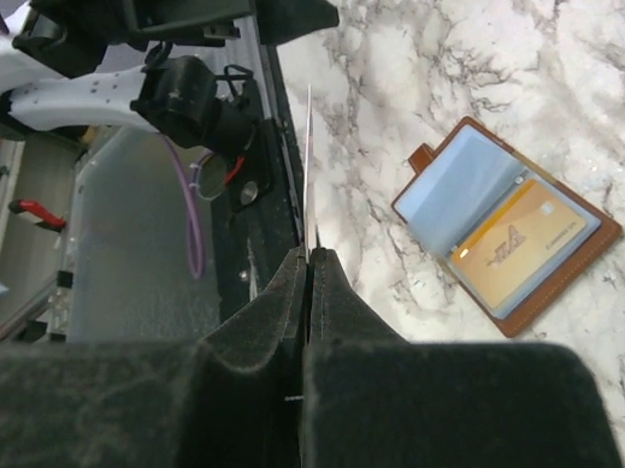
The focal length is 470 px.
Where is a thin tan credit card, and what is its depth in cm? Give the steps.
Pixel: (534, 224)
Edge pixels: (470, 282), (561, 199)
Span in the image = √((561 - 470)² + (282 - 199)²) = 123 px
Physical span ≈ 8.7 cm
Distance = focal length × physical span / span in the image = 470 × 8.7 / 123 = 33.2 cm
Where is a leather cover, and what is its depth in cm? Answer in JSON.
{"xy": [606, 235], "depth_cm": 30.0}
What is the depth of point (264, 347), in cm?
7.5
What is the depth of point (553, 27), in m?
0.386
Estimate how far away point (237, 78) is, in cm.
66.8
